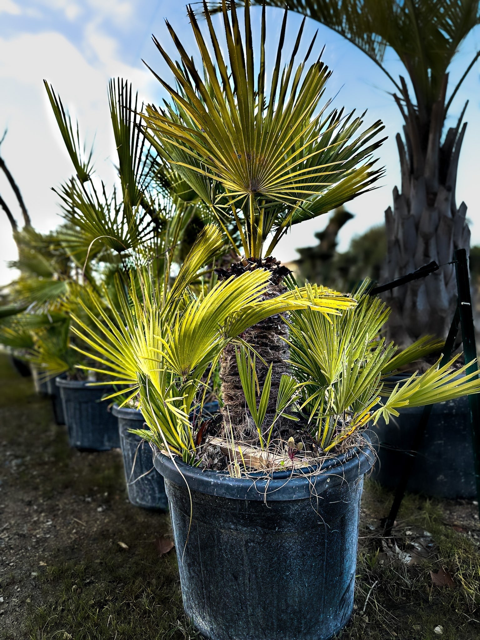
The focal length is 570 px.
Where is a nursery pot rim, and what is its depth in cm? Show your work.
Location: (270, 482)
Edges: (166, 478), (370, 468)
Apparent span = √((370 − 166)² + (478 − 468)²) = 204 px
True span ≈ 47.8 cm
Depth = focal length × true span / apparent span = 570 × 47.8 / 204 = 133.6 cm
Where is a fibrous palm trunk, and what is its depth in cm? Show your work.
Location: (425, 226)
Edges: (418, 337), (445, 78)
Apparent span = √((445 − 418)² + (337 − 78)²) = 260 px
True span ≈ 102.2 cm
Depth = focal length × true span / apparent span = 570 × 102.2 / 260 = 224.1 cm
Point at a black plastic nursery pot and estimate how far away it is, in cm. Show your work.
Location: (139, 463)
Edges: (123, 407), (155, 509)
Apparent span = √((155 − 123)² + (509 − 407)²) = 107 px
True span ≈ 39.6 cm
Depth = focal length × true span / apparent span = 570 × 39.6 / 107 = 211.0 cm
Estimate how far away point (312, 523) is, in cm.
135.0
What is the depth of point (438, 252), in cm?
221.4
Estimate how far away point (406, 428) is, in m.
2.05
